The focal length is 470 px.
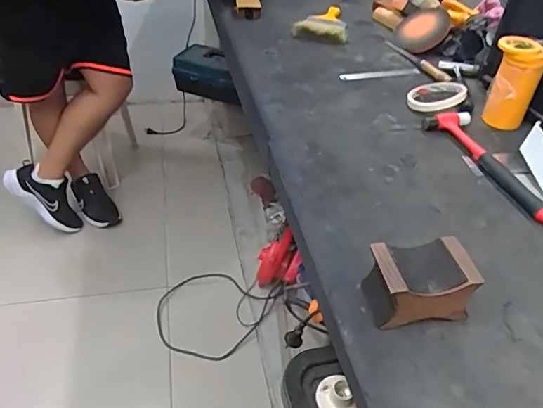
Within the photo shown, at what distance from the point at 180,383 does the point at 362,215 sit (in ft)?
2.98

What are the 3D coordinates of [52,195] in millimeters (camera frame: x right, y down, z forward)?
(-751, -28, 1615)

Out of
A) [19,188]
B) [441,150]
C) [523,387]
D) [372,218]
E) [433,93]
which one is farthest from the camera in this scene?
[19,188]

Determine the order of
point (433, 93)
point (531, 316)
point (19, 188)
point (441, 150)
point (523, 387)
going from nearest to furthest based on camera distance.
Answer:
point (523, 387)
point (531, 316)
point (441, 150)
point (433, 93)
point (19, 188)

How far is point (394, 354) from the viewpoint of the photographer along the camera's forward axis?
17.54 inches

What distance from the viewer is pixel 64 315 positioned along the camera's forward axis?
4.555 feet

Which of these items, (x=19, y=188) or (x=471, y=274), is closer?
(x=471, y=274)

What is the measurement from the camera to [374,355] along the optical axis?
1.456 feet

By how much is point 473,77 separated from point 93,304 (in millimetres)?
1174

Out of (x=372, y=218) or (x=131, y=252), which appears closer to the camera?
(x=372, y=218)

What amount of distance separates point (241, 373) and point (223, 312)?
0.629 ft

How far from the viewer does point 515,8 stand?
0.77 metres

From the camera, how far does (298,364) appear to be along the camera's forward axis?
33.50 inches

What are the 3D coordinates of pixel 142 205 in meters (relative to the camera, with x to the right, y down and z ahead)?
(-0.458, 0.006, 1.671)

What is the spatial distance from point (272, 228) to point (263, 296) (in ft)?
0.77

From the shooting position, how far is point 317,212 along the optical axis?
1.916 feet

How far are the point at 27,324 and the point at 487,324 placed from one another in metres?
1.33

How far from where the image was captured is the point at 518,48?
705mm

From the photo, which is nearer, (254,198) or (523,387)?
(523,387)

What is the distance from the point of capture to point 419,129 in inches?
29.77

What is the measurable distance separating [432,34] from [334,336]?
725 mm

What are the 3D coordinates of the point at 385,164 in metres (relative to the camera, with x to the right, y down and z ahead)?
(0.164, -0.057, 0.680)

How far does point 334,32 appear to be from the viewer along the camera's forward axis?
3.316 feet
